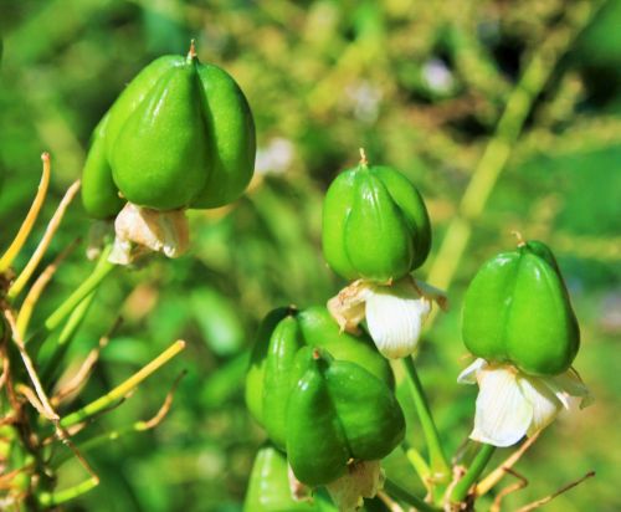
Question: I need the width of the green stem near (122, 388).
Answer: 1 mm

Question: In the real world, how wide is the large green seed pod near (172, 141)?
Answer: 16 mm

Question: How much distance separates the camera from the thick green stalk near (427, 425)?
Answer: 156 mm

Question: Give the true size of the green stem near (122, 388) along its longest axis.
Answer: 13 mm

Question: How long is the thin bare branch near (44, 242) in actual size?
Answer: 12 mm

